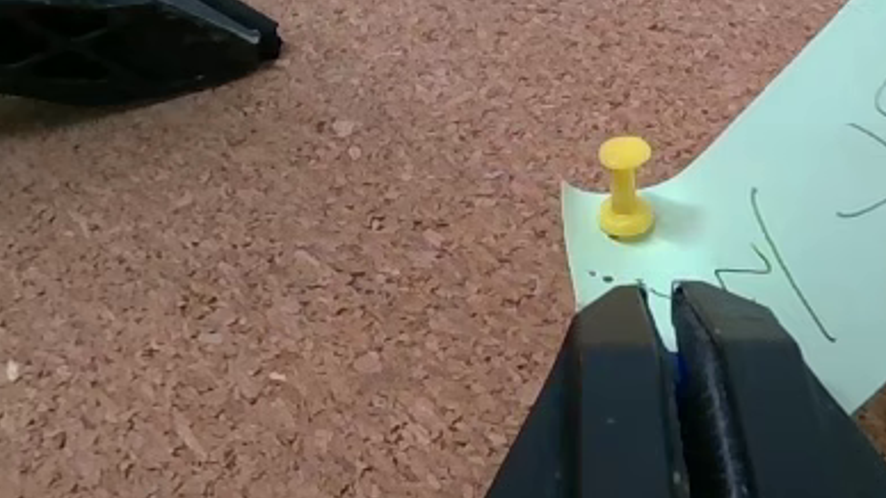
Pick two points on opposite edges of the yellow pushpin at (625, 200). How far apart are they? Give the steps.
Actual size: about 1.4 cm
Edge pixels: (624, 137), (627, 238)
Size in the image = sqrt((627 - 624)^2 + (238 - 137)^2) = 101 px
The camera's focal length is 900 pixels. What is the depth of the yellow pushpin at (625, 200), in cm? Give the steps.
Depth = focal length * actual size / size in the image = 900 * 1.4 / 101 = 12.5 cm
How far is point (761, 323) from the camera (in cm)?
8.9
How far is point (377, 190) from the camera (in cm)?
13.4
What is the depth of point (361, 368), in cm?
11.1
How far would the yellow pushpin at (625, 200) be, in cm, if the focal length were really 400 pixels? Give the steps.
Depth = focal length * actual size / size in the image = 400 * 1.4 / 101 = 5.5 cm
